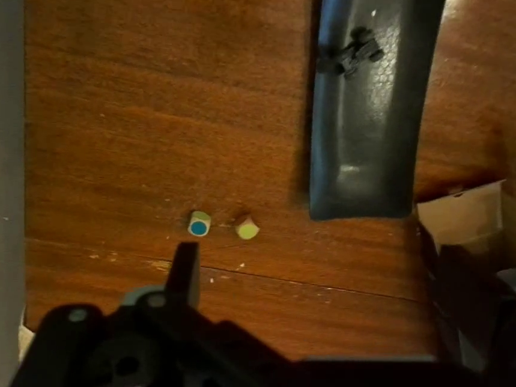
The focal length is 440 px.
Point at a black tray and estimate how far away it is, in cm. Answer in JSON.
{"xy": [367, 138], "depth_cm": 41.6}
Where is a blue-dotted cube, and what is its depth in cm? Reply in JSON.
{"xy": [200, 223], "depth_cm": 44.7}
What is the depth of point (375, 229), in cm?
47.6
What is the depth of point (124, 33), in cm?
37.6
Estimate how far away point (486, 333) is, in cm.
12.9
